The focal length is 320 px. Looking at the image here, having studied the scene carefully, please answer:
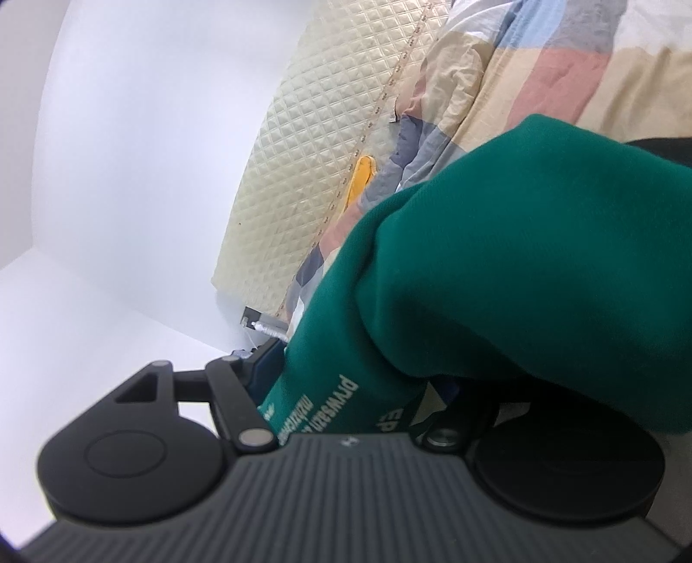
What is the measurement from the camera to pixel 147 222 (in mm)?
1357

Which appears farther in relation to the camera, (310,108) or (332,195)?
(332,195)

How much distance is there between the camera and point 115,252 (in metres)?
1.43

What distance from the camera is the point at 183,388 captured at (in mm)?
76

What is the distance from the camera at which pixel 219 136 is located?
1.18m

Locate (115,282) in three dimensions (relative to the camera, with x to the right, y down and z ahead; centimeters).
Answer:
(-139.9, 7.5, 152.1)

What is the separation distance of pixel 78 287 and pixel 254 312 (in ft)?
4.01

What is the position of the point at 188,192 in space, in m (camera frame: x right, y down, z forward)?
(-0.739, -0.348, 1.289)

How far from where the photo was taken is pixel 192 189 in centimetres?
128.1

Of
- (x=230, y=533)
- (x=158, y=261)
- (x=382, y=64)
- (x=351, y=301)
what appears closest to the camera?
(x=230, y=533)

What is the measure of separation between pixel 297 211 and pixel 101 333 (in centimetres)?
133.0

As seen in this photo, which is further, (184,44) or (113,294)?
(113,294)

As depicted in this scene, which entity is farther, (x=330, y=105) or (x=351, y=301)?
(x=330, y=105)

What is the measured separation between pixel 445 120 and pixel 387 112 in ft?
1.48

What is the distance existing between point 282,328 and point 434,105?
48.84 inches

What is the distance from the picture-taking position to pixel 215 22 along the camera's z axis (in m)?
0.94

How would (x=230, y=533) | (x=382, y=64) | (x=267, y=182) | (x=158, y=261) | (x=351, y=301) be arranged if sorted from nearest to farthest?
(x=230, y=533), (x=351, y=301), (x=382, y=64), (x=267, y=182), (x=158, y=261)

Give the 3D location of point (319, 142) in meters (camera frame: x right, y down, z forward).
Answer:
(-0.116, -0.455, 1.083)

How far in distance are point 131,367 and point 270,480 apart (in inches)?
70.59

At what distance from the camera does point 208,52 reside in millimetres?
1003

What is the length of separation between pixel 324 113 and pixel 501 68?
68.8cm

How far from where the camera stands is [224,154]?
121.1 cm

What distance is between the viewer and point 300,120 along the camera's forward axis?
1.05m
